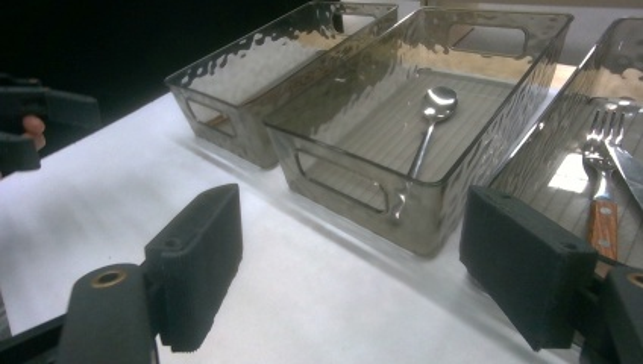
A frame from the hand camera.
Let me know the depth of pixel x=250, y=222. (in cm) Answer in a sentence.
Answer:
In this image, the depth of pixel x=250, y=222 is roughly 29.4 centimeters.
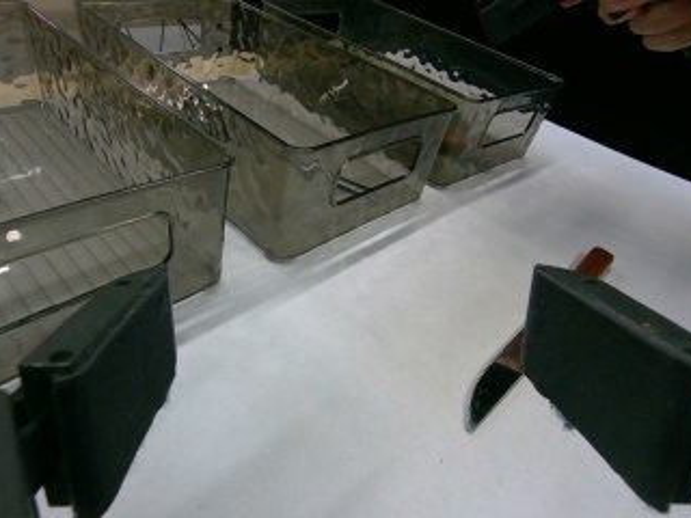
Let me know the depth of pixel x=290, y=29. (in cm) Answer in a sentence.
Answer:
In this image, the depth of pixel x=290, y=29 is roughly 40.5 centimeters.
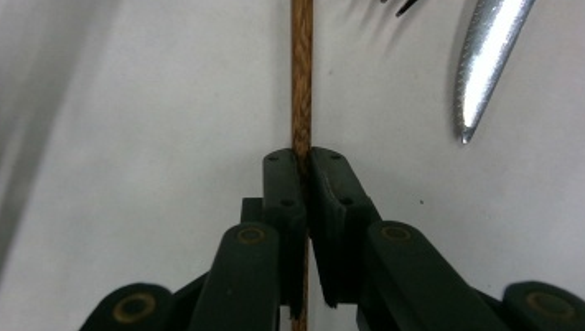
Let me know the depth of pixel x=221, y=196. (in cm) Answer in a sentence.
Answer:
In this image, the depth of pixel x=221, y=196 is roughly 11.2 centimeters.
